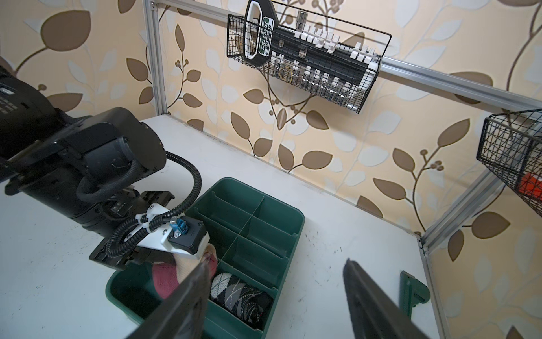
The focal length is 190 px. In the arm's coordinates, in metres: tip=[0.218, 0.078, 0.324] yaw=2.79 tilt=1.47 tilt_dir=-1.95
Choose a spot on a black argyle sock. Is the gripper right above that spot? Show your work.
Black argyle sock: at (240, 293)
Going straight down, the gripper lands: below the picture
Offset right in the picture ~ -0.002 m
Offset up in the picture ~ 0.104 m
Picture right, in the arm's axes = (cos(yaw), sin(yaw)) = (cos(2.79), sin(2.79)) = (-0.939, 0.344)
Picture up, in the arm's axes = (-sin(yaw), cos(yaw)) = (-0.344, -0.939)
Move = offset right * picture right + offset up * picture up = -0.002 * (-0.939, 0.344) + 0.104 * (-0.344, -0.939) = (-0.034, -0.098) m
New position = tip + move = (0.218, 0.078) + (-0.034, -0.098) = (0.184, -0.020) m
Distance to move = sqrt((-0.034)**2 + (-0.098)**2) = 0.104 m
Lined up (within 0.02 m)? 0.104 >= 0.02, so no
